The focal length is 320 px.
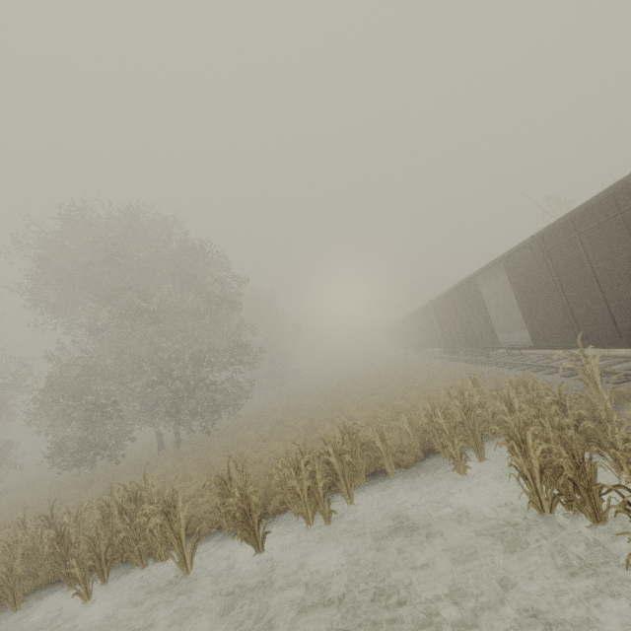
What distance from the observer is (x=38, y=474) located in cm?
3100

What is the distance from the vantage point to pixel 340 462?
26.1 ft

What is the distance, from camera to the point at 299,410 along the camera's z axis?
898 inches

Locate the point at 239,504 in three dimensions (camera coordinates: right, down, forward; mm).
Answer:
(-1776, 4388, 7332)

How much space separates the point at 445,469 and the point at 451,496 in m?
1.26

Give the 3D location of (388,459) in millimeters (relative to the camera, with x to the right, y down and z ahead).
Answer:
(2048, 4027, 8797)

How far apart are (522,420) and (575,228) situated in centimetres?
511

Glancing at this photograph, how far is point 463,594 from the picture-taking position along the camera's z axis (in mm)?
4812

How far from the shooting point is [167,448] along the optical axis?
2270 cm

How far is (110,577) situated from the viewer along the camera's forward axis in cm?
793

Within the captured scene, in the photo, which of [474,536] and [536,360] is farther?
[536,360]

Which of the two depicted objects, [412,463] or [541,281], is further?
[541,281]

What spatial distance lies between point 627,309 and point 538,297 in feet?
10.3

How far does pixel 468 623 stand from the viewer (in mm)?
4352

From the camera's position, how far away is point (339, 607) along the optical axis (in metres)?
5.21

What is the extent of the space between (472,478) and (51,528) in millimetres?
12410

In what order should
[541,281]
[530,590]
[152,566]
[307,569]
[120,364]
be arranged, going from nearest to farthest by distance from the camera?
1. [530,590]
2. [307,569]
3. [152,566]
4. [541,281]
5. [120,364]

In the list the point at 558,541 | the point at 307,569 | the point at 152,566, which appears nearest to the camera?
the point at 558,541

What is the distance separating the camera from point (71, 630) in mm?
6469

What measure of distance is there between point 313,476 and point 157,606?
3.97 meters

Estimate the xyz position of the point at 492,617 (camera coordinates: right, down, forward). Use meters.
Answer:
(2.43, 4.15, 4.33)

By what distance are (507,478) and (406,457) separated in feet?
8.46
